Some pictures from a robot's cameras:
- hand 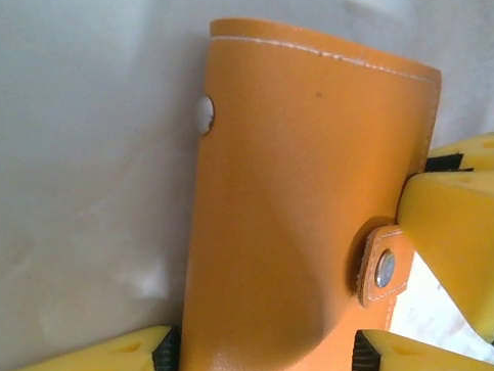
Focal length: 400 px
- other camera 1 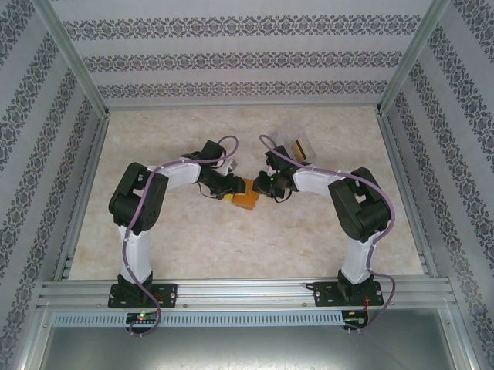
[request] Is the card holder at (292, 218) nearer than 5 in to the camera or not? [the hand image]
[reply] yes
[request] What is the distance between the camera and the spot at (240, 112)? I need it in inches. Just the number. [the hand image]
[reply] 2.7
